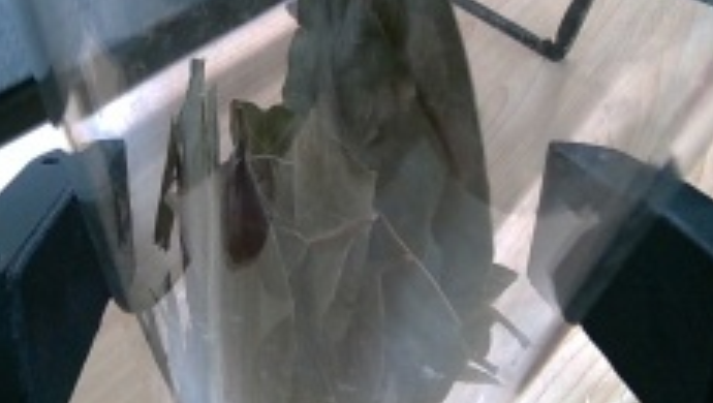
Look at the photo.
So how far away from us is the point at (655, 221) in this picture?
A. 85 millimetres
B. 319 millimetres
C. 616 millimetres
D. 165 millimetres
A
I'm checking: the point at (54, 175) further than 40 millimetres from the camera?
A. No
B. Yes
B
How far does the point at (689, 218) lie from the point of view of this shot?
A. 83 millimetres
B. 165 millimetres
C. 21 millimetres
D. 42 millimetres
A
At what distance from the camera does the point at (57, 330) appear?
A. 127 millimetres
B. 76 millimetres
B
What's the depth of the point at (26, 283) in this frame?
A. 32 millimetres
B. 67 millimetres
B
